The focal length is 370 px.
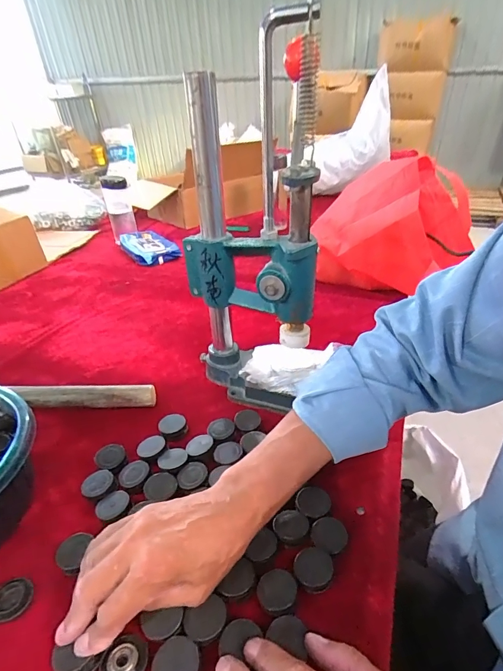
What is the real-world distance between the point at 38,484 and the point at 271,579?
272 mm

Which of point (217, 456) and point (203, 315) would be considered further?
point (203, 315)

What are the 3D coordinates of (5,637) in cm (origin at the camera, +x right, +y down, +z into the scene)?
(-19.0, 23.3, 26.5)

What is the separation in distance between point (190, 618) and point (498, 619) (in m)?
0.296

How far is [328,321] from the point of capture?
2.340 ft

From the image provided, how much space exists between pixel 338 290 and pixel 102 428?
566 mm

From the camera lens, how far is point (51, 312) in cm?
77.6

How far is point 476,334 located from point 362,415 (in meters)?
0.113

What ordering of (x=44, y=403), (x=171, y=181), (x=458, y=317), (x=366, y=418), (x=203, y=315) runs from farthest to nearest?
1. (x=171, y=181)
2. (x=203, y=315)
3. (x=44, y=403)
4. (x=366, y=418)
5. (x=458, y=317)

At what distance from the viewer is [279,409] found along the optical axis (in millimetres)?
473

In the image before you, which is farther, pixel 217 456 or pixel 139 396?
pixel 139 396

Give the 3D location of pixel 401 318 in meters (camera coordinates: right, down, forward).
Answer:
(0.139, -0.013, 0.337)

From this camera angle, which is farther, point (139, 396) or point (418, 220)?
point (418, 220)

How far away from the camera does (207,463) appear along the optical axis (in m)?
0.392

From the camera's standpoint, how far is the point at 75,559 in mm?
305

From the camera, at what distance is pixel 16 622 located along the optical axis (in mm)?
274

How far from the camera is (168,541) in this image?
24.2cm

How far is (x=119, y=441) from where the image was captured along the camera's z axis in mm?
429

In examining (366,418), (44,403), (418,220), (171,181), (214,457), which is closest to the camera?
(366,418)

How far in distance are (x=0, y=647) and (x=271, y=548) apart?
217 millimetres

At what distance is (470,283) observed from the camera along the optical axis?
28.4 cm

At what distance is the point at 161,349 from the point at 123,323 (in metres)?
0.128

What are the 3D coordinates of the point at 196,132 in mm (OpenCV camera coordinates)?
(-54, -197, 398)
